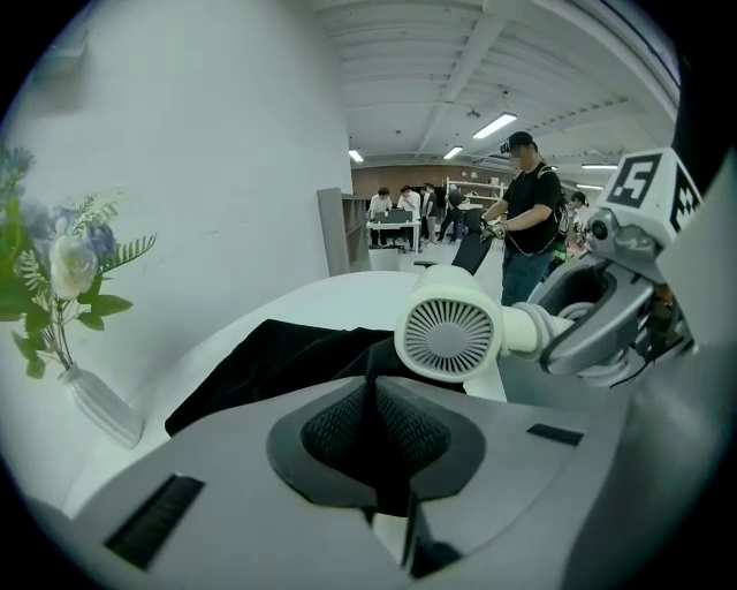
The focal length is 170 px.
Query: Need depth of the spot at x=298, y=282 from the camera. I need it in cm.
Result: 74.2 cm
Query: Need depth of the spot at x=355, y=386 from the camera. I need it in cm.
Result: 9.3 cm
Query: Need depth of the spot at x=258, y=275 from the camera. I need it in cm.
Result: 49.6 cm
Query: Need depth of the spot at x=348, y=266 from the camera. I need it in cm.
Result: 109.4 cm
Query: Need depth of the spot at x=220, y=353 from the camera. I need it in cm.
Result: 24.0 cm
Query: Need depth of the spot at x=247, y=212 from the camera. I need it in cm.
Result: 42.4 cm
